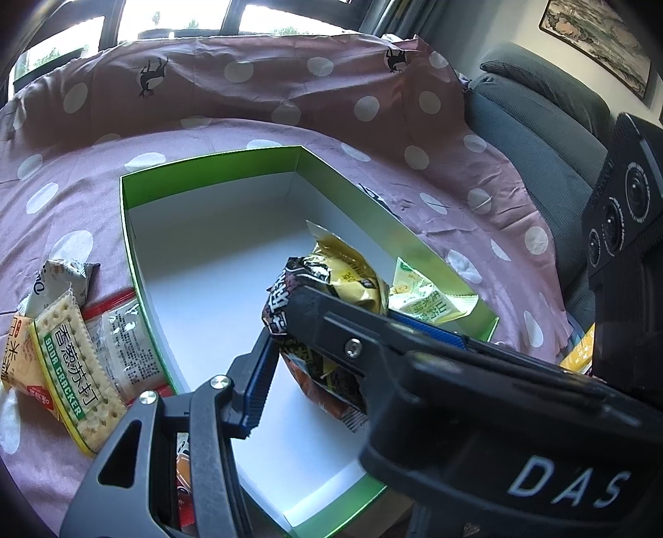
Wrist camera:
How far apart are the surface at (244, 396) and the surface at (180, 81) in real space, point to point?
58.0 cm
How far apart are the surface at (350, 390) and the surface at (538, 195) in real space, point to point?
68.6 cm
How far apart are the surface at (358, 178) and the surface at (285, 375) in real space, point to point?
34.8 cm
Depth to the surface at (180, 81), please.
33.9 cm
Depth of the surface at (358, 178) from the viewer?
41.3 cm
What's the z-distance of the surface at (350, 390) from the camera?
9.2 cm
